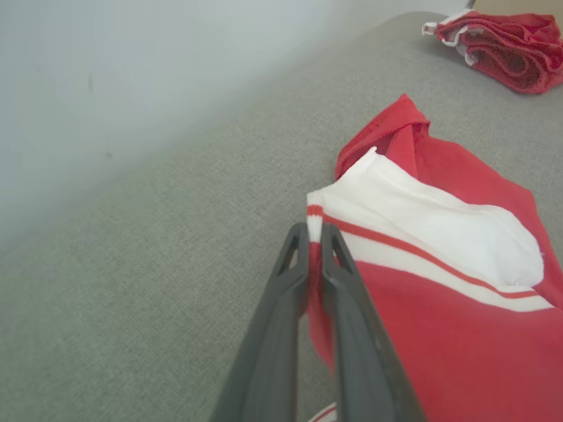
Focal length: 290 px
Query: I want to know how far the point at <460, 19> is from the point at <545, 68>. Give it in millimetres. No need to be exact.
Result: 108 mm.
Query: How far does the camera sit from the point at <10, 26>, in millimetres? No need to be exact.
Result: 247 mm.
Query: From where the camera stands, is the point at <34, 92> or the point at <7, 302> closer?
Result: The point at <7, 302>.
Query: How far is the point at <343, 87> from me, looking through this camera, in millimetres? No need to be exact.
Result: 314 mm.
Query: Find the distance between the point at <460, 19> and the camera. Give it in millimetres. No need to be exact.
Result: 313 mm.
